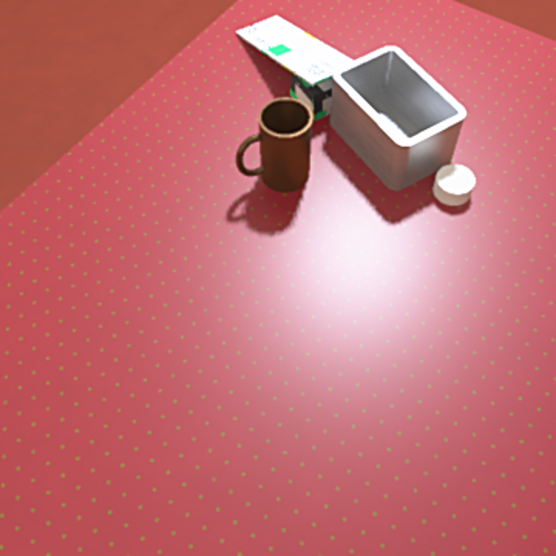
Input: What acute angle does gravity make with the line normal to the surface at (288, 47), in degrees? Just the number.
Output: 17
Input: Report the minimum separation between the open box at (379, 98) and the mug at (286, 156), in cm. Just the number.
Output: 7
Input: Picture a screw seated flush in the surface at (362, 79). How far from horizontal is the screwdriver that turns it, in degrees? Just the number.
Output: 0
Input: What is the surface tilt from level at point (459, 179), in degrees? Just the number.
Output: 0
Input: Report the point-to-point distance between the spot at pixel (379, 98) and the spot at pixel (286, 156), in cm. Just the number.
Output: 23
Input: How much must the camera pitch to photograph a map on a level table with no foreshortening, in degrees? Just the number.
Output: 32
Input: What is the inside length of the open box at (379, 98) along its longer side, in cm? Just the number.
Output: 14
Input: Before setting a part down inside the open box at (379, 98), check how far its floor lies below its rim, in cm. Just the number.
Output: 8
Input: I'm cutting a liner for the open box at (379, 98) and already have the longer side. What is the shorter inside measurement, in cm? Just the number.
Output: 9
